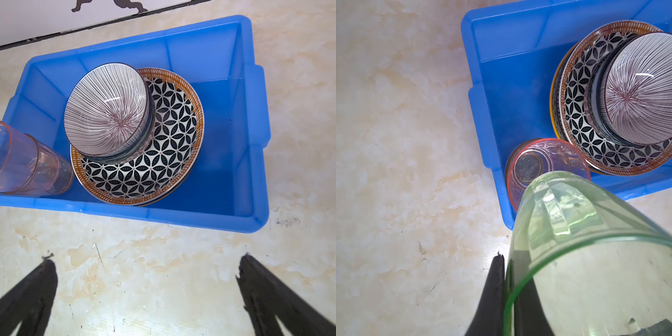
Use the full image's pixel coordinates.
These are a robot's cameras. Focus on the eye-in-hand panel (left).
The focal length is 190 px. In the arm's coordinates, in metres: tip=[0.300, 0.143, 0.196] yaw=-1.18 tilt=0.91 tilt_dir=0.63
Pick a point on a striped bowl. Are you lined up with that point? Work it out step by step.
Striped bowl: pixel (107, 114)
Where the gripper would land if lowered vertically: (185, 253)
Gap right in the image ~ -0.086 m
Gap up in the image ~ 0.174 m
Image right, in the arm's axes = (cos(yaw), sin(yaw)) = (cos(-1.18), sin(-1.18)) = (0.381, -0.925)
Image up, in the arm's axes = (-sin(yaw), cos(yaw)) = (0.925, 0.381)
Move = gap right * image right + gap up * image up = -0.086 * (0.381, -0.925) + 0.174 * (0.925, 0.381) = (0.128, 0.146) m
Target = tip + move = (0.300, 0.143) + (0.128, 0.146) = (0.428, 0.289) m
Length of the move = sqrt(0.128**2 + 0.146**2) = 0.194 m
Lined up (within 0.02 m)? 0.194 >= 0.02, so no
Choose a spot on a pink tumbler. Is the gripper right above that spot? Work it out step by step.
Pink tumbler: pixel (17, 159)
Where the gripper would land if lowered vertically: (185, 253)
Gap right in the image ~ -0.181 m
Gap up in the image ~ 0.103 m
Image right, in the arm's axes = (cos(yaw), sin(yaw)) = (cos(-1.18), sin(-1.18)) = (0.381, -0.925)
Image up, in the arm's axes = (-sin(yaw), cos(yaw)) = (0.925, 0.381)
Move = gap right * image right + gap up * image up = -0.181 * (0.381, -0.925) + 0.103 * (0.925, 0.381) = (0.026, 0.207) m
Target = tip + move = (0.300, 0.143) + (0.026, 0.207) = (0.326, 0.350) m
Length of the move = sqrt(0.026**2 + 0.207**2) = 0.209 m
Lined up (within 0.02 m)? 0.209 >= 0.02, so no
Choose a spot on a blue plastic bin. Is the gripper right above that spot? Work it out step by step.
Blue plastic bin: pixel (250, 131)
Where the gripper would land if lowered vertically: (185, 253)
Gap right in the image ~ 0.084 m
Gap up in the image ~ 0.106 m
Image right, in the arm's axes = (cos(yaw), sin(yaw)) = (cos(-1.18), sin(-1.18)) = (0.381, -0.925)
Image up, in the arm's axes = (-sin(yaw), cos(yaw)) = (0.925, 0.381)
Move = gap right * image right + gap up * image up = 0.084 * (0.381, -0.925) + 0.106 * (0.925, 0.381) = (0.130, -0.037) m
Target = tip + move = (0.300, 0.143) + (0.130, -0.037) = (0.430, 0.106) m
Length of the move = sqrt(0.130**2 + (-0.037)**2) = 0.135 m
Lined up (within 0.02 m)? 0.135 >= 0.02, so no
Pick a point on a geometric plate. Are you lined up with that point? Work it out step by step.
Geometric plate: pixel (166, 145)
Where the gripper would land if lowered vertically: (185, 253)
Gap right in the image ~ -0.012 m
Gap up in the image ~ 0.138 m
Image right, in the arm's axes = (cos(yaw), sin(yaw)) = (cos(-1.18), sin(-1.18)) = (0.381, -0.925)
Image up, in the arm's axes = (-sin(yaw), cos(yaw)) = (0.925, 0.381)
Move = gap right * image right + gap up * image up = -0.012 * (0.381, -0.925) + 0.138 * (0.925, 0.381) = (0.123, 0.064) m
Target = tip + move = (0.300, 0.143) + (0.123, 0.064) = (0.423, 0.207) m
Length of the move = sqrt(0.123**2 + 0.064**2) = 0.139 m
Lined up (within 0.02 m)? 0.139 >= 0.02, so no
